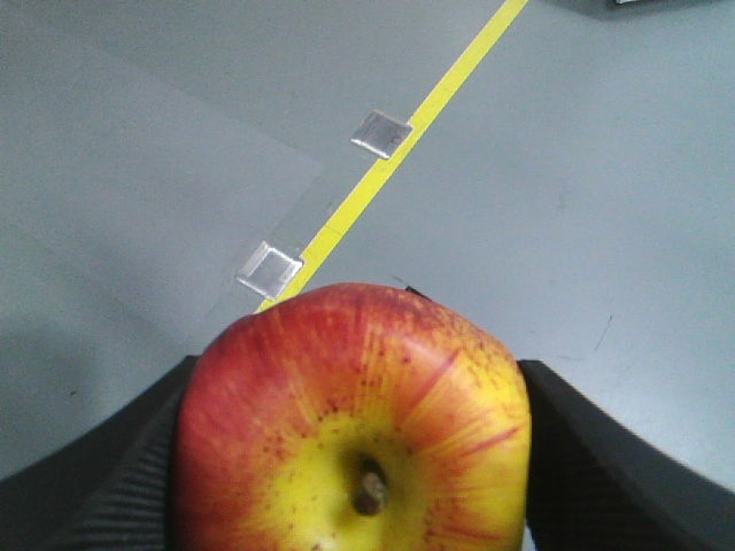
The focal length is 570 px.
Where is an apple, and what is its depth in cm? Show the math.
Position in the image: (353, 419)
Opposite edges: (179, 417), (528, 417)
Apparent size = 528 − 179 = 349 px
True size ≈ 6.1 cm
Depth = focal length × true size / apparent size = 570 × 6.1 / 349 = 10.0 cm
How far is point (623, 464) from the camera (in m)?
0.082
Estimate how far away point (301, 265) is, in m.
1.260
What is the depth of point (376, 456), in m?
0.099
